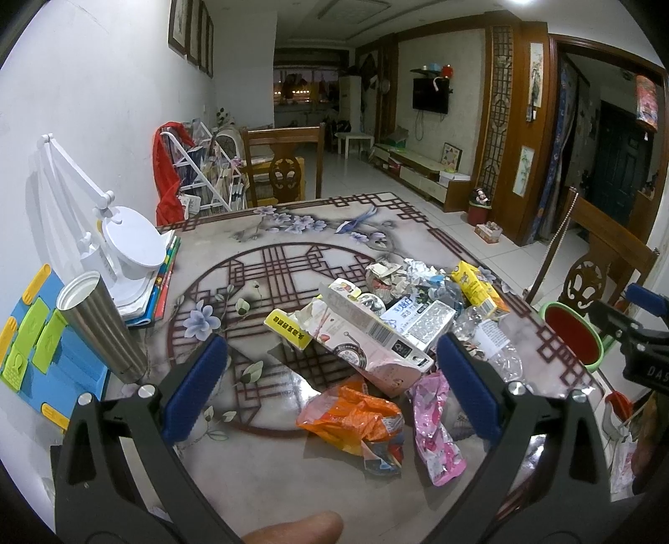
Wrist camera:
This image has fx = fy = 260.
Query: From this vantage point, how far off is the orange wrapper at [355, 418]? No need to be exact. Say it as you would aloud.
Result: Twenty-three centimetres.
Query: Which would the camera see as farther away: the pink wrapper at [435, 427] or pixel [515, 91]?
Result: Pixel [515, 91].
Query: Estimate the true distance between the orange wrapper at [355, 418] and the pink wrapper at [435, 427]. No need to be exact. Say it as you would aloud.
Result: Nine centimetres.
